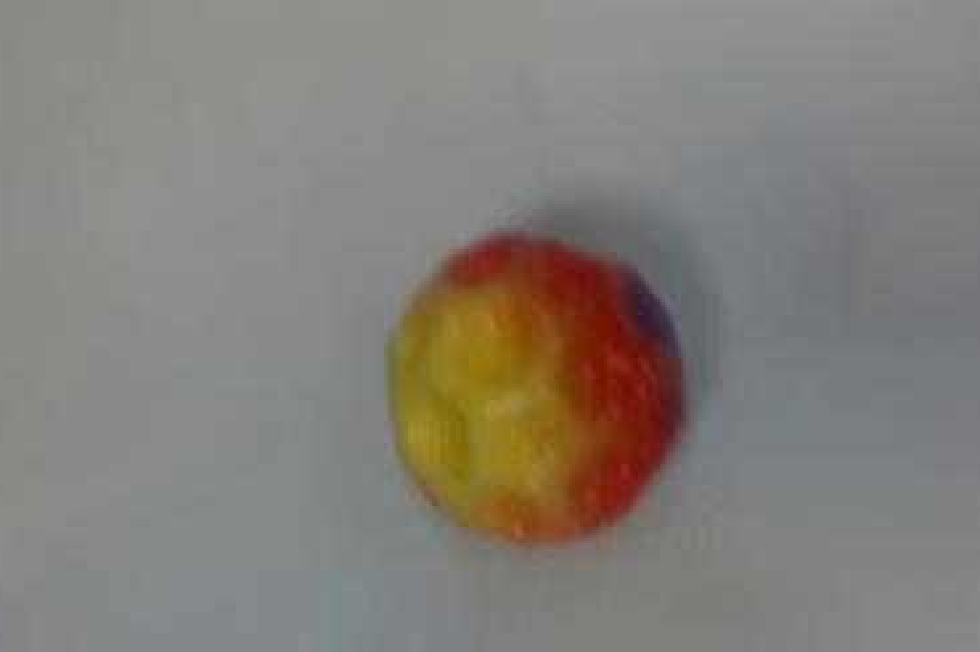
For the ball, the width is 6 centimeters.
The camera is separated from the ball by 33 centimeters.
